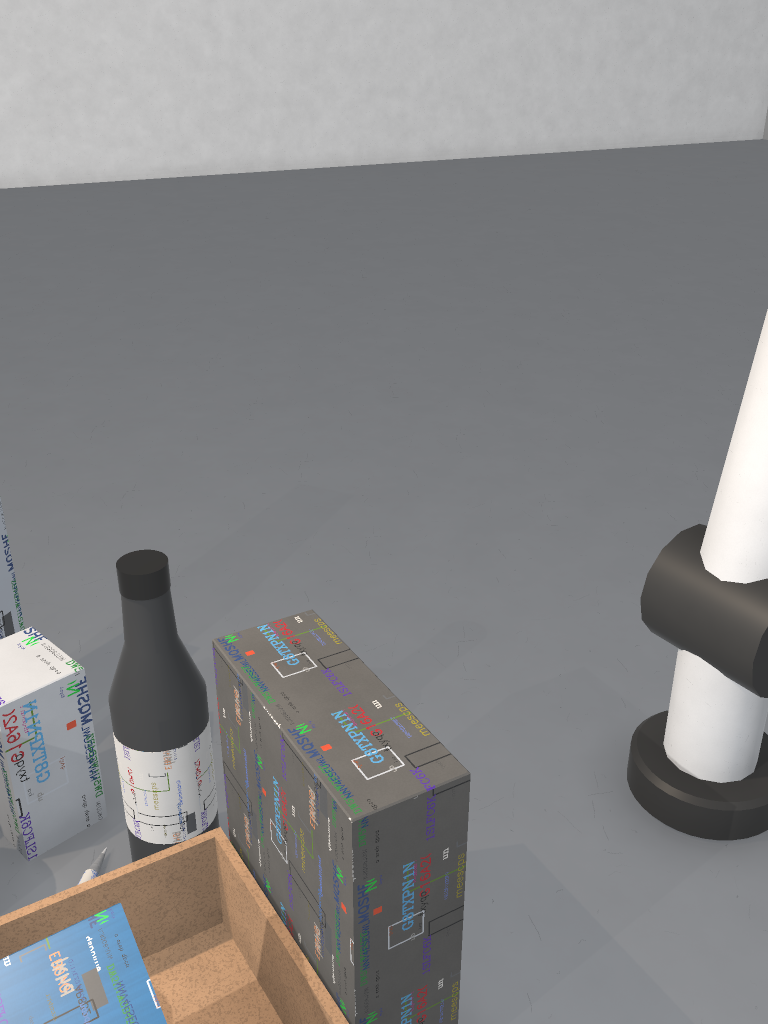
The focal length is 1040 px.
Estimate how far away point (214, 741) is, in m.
0.817
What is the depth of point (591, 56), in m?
3.568
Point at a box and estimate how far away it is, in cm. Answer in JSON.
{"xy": [345, 819], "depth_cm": 45.6}
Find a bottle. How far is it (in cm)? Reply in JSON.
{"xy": [159, 716], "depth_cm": 62.1}
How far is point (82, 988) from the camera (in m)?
0.449
